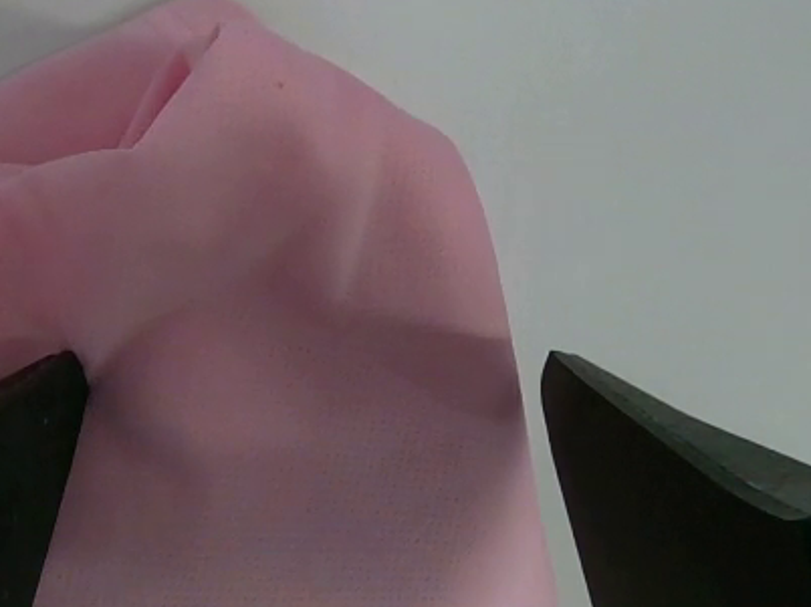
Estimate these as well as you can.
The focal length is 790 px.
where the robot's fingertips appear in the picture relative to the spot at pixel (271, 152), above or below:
below
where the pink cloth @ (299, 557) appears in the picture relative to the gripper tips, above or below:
below
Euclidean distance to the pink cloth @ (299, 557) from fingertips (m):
0.036
